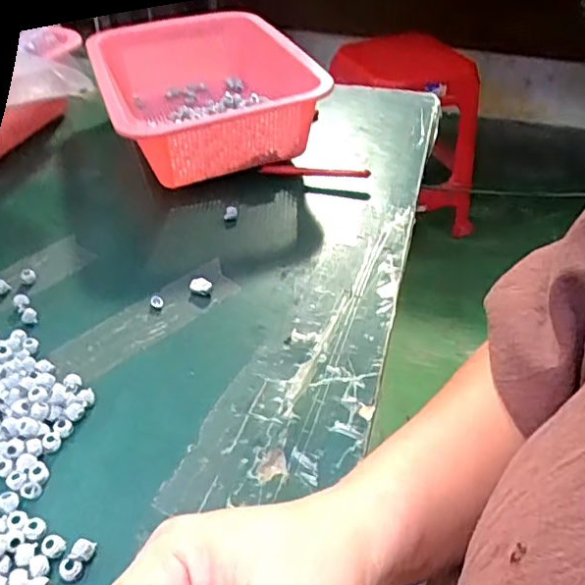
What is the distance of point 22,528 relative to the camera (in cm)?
29.6

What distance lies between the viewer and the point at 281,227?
0.484 m

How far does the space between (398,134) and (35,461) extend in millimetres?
449

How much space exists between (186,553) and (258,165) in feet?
1.281

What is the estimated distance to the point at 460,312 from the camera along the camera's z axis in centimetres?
147.1

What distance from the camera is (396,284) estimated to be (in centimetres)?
44.2

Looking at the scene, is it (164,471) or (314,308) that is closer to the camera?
(164,471)

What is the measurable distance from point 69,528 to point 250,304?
18.6 cm

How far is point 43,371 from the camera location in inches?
14.57

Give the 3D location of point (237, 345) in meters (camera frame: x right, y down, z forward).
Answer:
(-0.037, 0.036, 0.394)

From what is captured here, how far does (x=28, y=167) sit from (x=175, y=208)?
0.511ft

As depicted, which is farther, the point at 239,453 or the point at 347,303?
the point at 347,303

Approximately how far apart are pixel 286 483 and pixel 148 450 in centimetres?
8.2

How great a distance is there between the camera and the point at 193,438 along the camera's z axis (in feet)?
1.123

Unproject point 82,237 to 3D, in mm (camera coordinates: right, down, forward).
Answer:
(-173, -46, 482)

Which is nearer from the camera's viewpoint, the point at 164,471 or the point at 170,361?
the point at 164,471

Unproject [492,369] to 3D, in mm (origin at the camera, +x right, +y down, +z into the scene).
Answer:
(99, 38, 291)

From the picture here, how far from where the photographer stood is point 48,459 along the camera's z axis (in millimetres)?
328

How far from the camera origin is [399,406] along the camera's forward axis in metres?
1.229

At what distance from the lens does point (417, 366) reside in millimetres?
1327

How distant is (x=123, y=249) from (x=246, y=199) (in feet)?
0.378

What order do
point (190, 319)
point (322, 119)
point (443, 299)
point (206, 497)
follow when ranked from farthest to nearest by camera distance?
1. point (443, 299)
2. point (322, 119)
3. point (190, 319)
4. point (206, 497)

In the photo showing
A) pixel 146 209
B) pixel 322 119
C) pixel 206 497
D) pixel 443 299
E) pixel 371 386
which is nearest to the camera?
pixel 206 497
